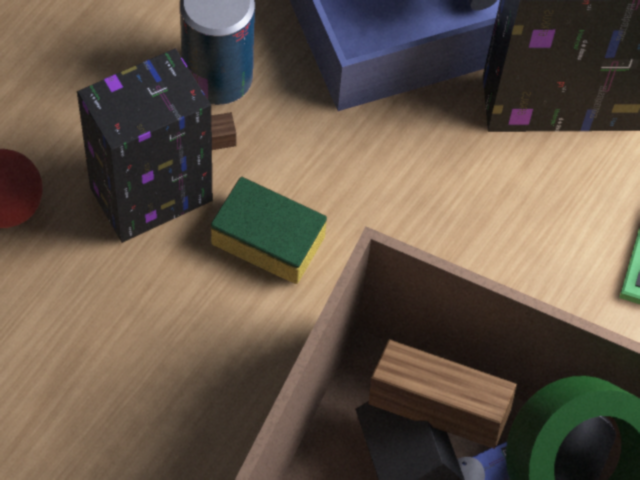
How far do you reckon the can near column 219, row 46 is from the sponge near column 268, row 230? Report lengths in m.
Around 0.17 m.
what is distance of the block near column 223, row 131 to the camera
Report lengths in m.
Around 1.62 m.
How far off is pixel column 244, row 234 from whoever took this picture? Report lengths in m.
Around 1.56 m.
